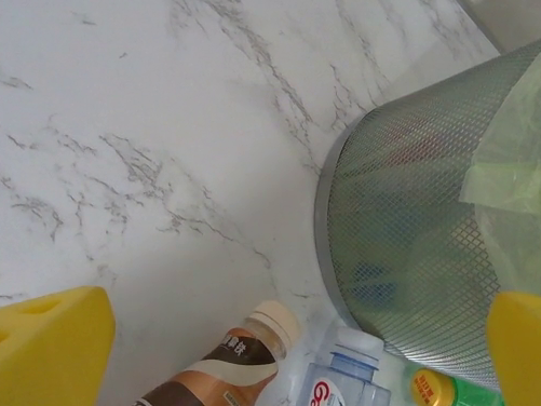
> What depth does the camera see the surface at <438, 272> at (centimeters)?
21.5 cm
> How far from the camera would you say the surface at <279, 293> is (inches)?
11.4 in
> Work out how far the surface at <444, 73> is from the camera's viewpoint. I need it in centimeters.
41.1 cm
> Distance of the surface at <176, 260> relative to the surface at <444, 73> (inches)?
12.7 in
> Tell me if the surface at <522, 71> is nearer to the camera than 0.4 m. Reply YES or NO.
YES
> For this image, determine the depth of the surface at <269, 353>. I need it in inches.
9.7 in
